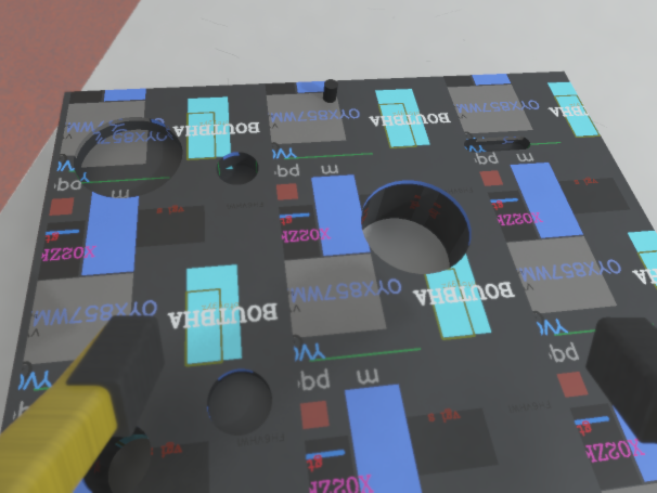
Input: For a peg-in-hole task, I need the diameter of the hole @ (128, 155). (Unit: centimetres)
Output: Approx. 3.8 centimetres
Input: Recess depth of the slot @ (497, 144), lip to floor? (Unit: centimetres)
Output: Approx. 0.4 centimetres
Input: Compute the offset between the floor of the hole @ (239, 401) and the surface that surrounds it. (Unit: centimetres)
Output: Approx. 0.4 centimetres
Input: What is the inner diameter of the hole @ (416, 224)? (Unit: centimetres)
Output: Approx. 3.8 centimetres
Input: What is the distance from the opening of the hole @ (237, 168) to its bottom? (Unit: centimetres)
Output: Approx. 0.7 centimetres
